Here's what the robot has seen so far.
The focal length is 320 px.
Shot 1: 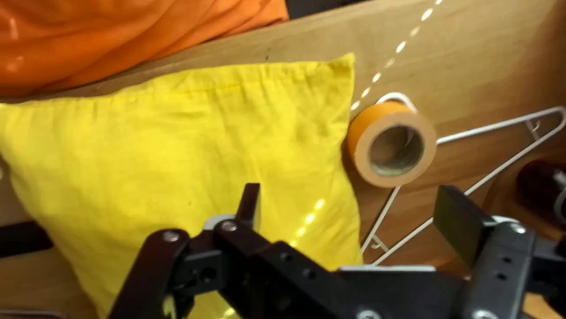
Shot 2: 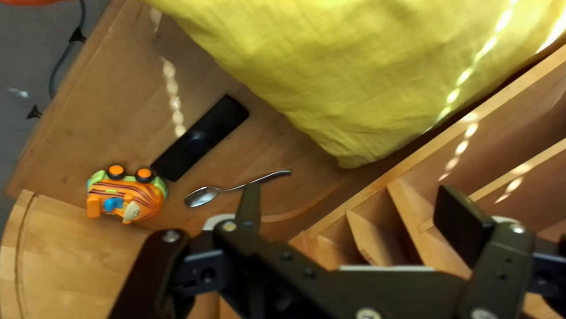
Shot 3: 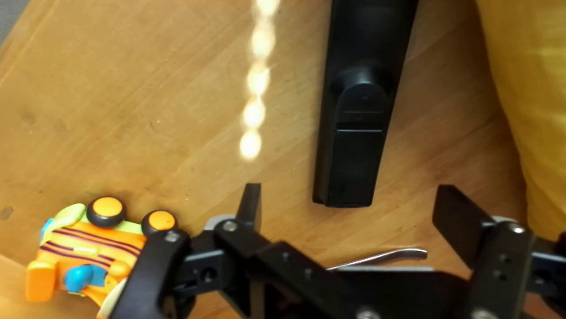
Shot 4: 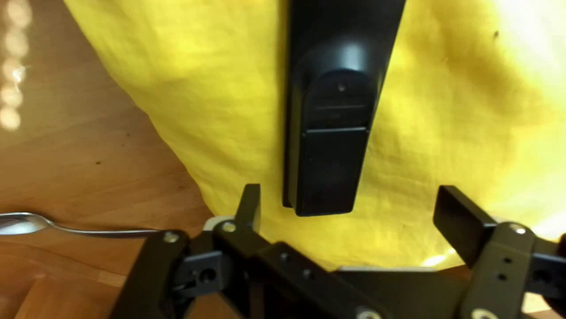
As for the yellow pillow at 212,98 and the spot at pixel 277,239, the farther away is the spot at pixel 277,239.
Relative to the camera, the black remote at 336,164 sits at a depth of 179 mm.
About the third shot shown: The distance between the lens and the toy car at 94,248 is 250 mm.
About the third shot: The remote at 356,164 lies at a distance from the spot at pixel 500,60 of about 111 mm.
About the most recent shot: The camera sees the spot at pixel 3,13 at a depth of 234 mm.
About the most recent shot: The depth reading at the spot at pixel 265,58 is 151 mm.
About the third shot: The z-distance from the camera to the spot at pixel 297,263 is 89 mm.
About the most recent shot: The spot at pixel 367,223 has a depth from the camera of 249 mm.
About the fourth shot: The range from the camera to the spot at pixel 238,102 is 165 mm.
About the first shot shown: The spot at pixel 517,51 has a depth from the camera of 474 mm.
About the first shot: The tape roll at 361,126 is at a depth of 449 mm.
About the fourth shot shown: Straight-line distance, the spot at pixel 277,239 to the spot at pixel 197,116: 148 mm.
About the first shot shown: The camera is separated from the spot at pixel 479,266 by 89 mm.
